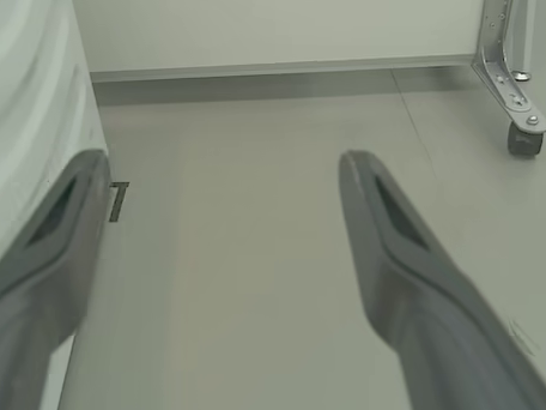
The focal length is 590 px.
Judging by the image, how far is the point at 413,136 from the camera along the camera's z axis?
933 millimetres

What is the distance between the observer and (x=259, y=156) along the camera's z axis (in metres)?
0.901

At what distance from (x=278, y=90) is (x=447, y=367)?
1.000 metres

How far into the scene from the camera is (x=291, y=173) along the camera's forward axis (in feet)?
2.845

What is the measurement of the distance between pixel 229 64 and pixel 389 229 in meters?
0.881

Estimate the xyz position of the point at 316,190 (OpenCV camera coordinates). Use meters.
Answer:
(0.061, -0.022, 0.836)

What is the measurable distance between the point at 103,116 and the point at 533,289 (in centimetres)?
70.0

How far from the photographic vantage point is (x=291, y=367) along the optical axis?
0.628m

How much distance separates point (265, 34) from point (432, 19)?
10.10 inches

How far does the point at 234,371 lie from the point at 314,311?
117 millimetres

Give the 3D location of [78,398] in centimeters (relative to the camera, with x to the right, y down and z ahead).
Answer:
(-19.7, 19.7, 59.6)

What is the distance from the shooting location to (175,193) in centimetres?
83.6

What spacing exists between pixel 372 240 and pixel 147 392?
559 millimetres

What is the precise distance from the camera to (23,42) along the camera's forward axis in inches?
19.87

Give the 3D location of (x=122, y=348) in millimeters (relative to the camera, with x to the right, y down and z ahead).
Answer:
(-163, 156, 641)

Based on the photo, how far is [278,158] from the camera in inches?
35.24

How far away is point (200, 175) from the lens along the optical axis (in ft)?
2.839

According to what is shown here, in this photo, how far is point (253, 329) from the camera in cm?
66.2
